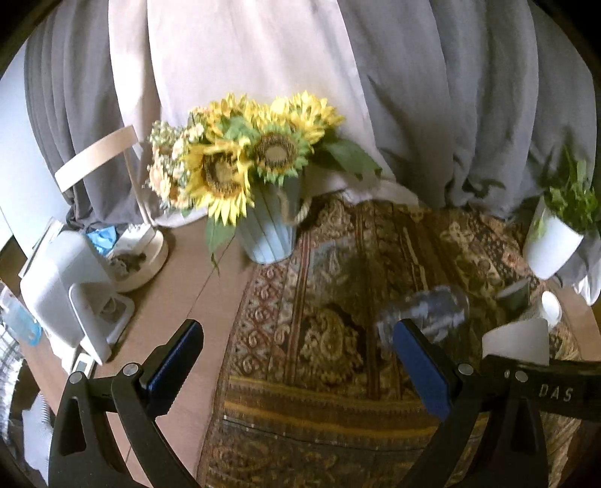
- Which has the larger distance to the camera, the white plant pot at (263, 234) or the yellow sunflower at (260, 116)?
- The white plant pot
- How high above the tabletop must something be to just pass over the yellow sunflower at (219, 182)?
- Approx. 9.1 inches
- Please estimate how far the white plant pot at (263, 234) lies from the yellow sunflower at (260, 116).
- Approx. 7.0 inches
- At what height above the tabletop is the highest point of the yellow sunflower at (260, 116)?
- Approx. 10.1 inches
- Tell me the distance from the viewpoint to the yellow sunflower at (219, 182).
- Approx. 9.3 inches
